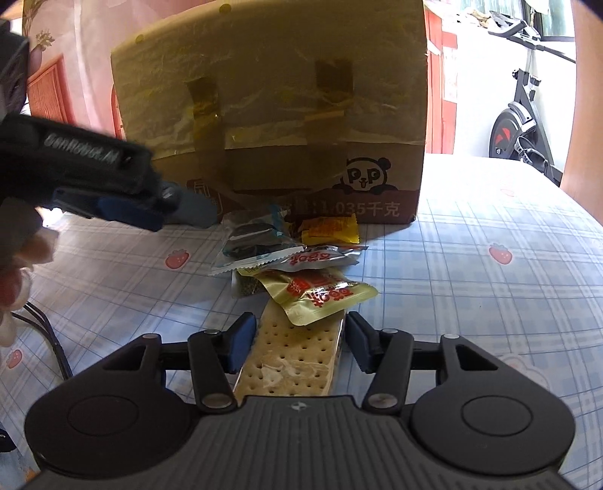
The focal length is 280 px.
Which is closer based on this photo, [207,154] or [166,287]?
[166,287]

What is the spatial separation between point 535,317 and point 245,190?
0.265 metres

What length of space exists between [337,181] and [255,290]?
115mm

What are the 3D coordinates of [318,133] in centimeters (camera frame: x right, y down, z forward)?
(1.6, -9.3, 21.1)

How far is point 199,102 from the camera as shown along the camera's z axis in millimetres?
210

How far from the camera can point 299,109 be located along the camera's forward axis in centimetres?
20.3

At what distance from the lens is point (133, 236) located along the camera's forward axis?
29.5cm

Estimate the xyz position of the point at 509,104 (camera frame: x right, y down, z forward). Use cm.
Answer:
(99.6, -68.8, 91.0)

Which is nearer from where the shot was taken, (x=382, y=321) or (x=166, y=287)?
(x=382, y=321)

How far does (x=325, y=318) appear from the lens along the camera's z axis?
0.135m

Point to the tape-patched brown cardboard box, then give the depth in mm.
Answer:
(271, 113), 208 mm

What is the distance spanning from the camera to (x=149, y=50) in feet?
0.592

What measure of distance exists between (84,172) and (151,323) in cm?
12.9

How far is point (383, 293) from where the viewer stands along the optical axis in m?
0.186

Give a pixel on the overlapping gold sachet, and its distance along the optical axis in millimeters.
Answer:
(320,298), 138 millimeters

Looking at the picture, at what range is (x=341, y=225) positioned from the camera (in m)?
0.240

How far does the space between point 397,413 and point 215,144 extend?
0.789ft

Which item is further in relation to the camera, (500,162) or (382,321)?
(500,162)

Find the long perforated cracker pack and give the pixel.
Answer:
(294, 362)

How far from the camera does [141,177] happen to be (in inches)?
4.20

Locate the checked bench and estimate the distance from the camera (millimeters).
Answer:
[490,302], 162 millimeters
